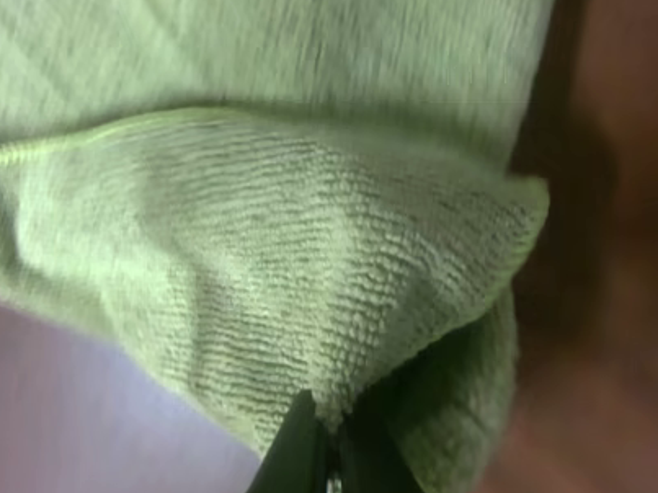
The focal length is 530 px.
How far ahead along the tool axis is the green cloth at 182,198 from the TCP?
Approx. 6 centimetres

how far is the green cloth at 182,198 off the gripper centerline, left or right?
4 centimetres left

